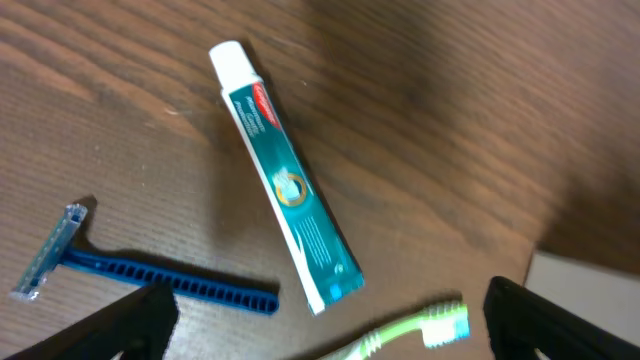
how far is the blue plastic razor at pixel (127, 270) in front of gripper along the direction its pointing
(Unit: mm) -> Approximately 52 millimetres.
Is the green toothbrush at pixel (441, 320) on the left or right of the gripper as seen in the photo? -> Right.
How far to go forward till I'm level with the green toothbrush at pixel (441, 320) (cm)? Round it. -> Approximately 6 centimetres.
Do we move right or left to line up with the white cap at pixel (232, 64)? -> Left.
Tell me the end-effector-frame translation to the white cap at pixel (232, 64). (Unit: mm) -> Left: 43 millimetres, up: 54 millimetres and forward: 95 millimetres.
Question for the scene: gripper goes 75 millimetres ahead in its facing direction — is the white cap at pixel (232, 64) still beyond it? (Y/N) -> Y.
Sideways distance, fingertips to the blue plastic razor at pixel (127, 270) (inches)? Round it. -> Left: 4 inches.
